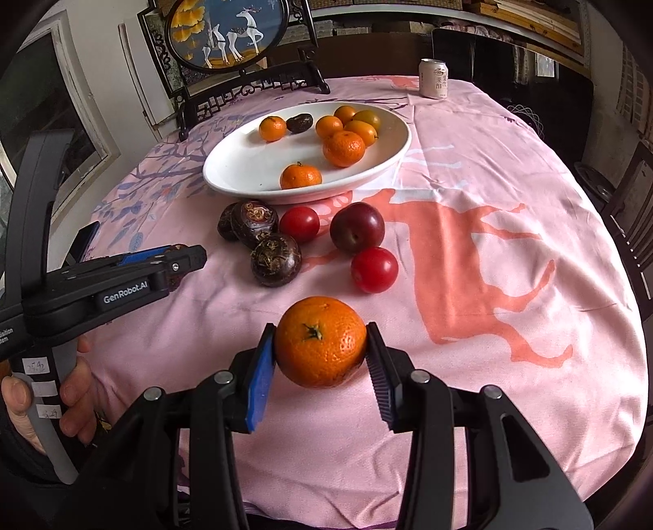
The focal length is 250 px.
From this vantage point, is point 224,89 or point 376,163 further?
point 224,89

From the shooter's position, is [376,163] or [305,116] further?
[305,116]

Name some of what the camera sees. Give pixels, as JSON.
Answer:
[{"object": "round deer painting", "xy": [227, 32]}]

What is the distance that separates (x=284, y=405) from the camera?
127mm

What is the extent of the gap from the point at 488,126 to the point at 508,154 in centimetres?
10.0

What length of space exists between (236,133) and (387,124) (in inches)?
8.64

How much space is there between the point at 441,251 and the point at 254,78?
2.027 feet

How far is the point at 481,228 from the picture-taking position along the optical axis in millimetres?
180

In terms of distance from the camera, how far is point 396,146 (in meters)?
0.247

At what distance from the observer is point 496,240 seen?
0.171 meters

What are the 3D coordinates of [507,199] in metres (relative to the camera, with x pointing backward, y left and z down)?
(-0.201, -0.189, -0.069)

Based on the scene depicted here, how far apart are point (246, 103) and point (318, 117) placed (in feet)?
1.178

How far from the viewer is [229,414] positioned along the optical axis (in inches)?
2.45

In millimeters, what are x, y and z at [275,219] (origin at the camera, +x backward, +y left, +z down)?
(-211, 41, -40)

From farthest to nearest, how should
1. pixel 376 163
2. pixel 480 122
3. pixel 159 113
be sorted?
pixel 159 113, pixel 480 122, pixel 376 163

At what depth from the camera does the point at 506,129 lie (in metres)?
0.288

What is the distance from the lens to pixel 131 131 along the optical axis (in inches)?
38.31

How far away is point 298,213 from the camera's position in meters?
0.197
